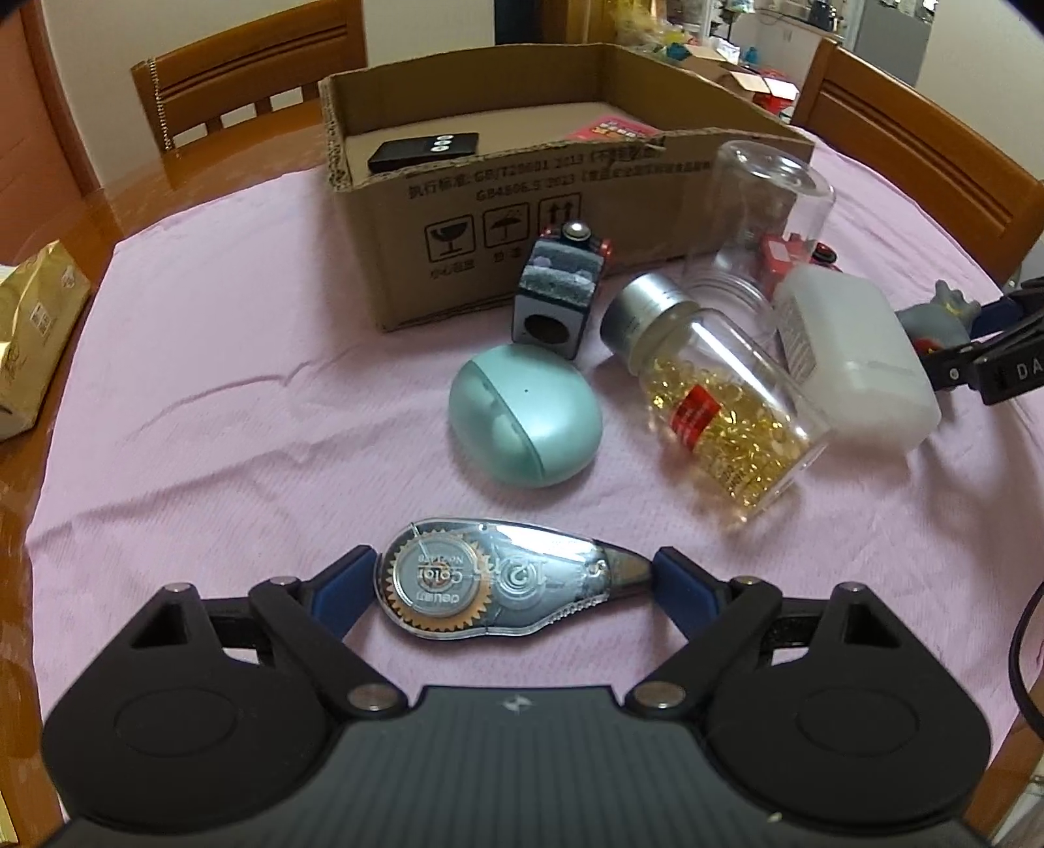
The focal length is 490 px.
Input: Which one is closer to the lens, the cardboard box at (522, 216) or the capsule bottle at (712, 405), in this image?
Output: Closer: the capsule bottle
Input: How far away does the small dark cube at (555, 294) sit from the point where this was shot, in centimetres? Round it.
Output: I'd say 16 centimetres.
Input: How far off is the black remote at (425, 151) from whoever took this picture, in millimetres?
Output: Looks like 258 millimetres.
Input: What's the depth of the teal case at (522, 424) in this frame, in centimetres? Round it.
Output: Close to 16 centimetres.
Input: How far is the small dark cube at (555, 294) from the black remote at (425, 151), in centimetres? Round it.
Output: 18 centimetres or so.
